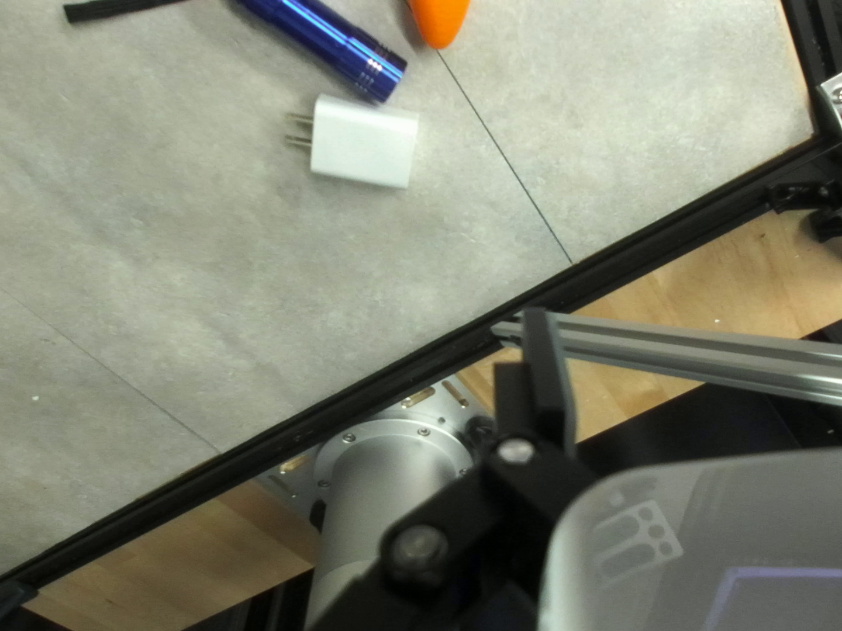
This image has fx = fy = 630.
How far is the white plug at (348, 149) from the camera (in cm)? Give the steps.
True size ≈ 3.9 cm
Opposite edges: (343, 178), (357, 103)
Apparent size = √((357 − 343)² + (178 − 103)²) = 76 px
Depth = focal length × true size ÷ apparent size = 630 × 3.9 ÷ 76 = 32.3 cm
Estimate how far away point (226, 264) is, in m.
0.387
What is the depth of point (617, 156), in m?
0.366
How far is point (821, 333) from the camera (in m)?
0.470
